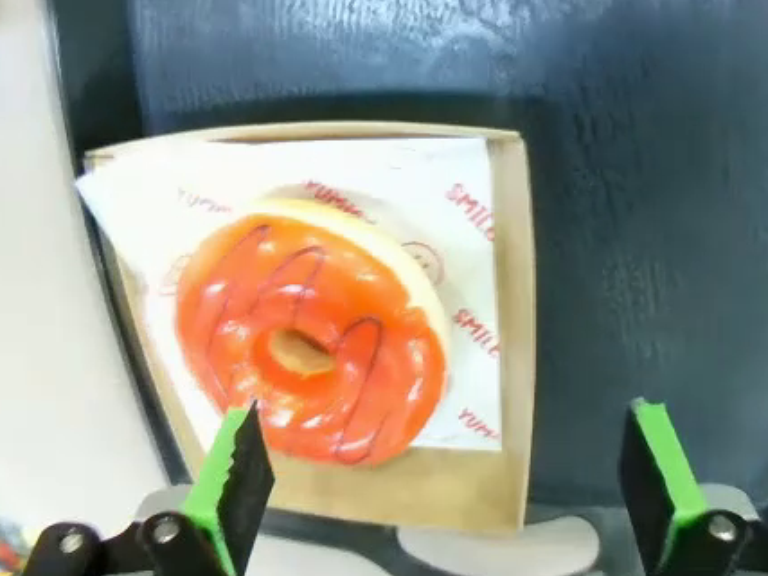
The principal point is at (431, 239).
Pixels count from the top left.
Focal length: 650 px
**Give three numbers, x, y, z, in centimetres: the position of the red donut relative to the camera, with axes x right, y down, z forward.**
(-1.5, 2.2, 18.6)

